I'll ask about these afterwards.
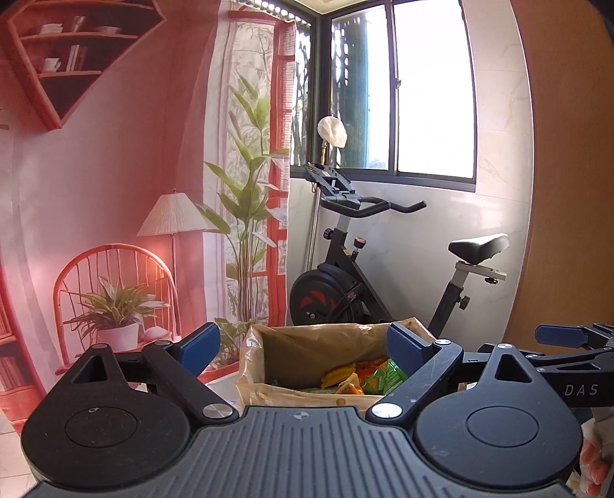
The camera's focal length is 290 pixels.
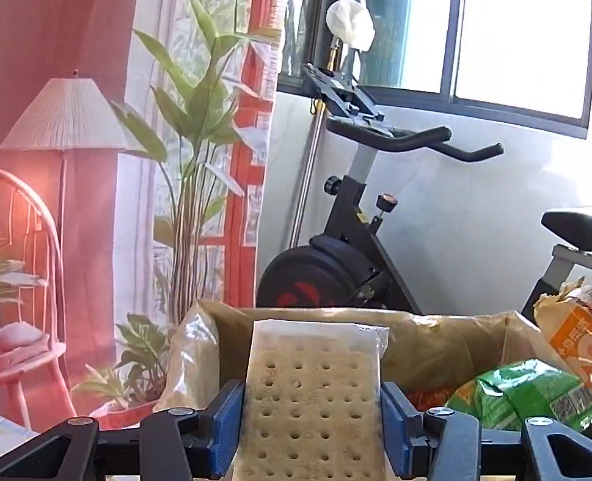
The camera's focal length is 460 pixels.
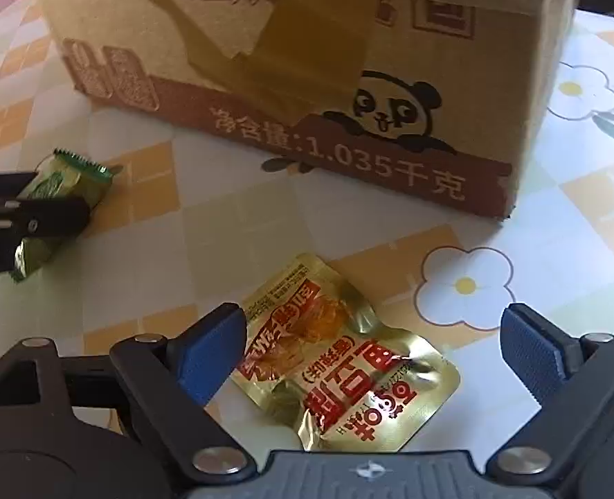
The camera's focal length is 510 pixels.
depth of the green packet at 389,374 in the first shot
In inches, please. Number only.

16.6

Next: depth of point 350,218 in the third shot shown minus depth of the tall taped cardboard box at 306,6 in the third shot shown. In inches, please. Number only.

3.4

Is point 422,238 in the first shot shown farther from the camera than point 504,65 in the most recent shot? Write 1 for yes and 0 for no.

1

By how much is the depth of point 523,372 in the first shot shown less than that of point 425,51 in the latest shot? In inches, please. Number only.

3.3

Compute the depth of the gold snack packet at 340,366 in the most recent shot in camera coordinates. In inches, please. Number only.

6.6

